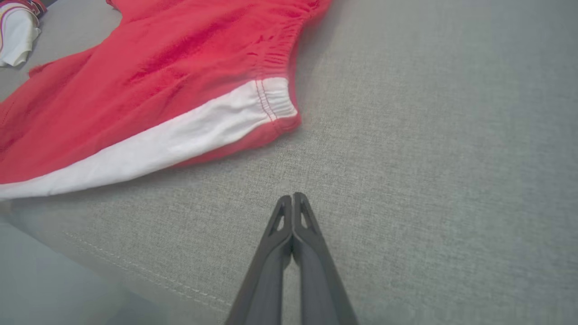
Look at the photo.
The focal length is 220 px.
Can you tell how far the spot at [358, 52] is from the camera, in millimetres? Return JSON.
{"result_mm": 161}
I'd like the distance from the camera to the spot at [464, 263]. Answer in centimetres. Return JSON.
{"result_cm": 10.3}
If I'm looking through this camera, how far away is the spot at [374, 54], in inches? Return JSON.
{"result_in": 6.2}
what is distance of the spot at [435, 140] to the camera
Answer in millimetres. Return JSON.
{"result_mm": 127}
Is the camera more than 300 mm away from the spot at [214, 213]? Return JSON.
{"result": false}
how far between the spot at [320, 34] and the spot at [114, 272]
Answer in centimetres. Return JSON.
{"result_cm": 22.5}
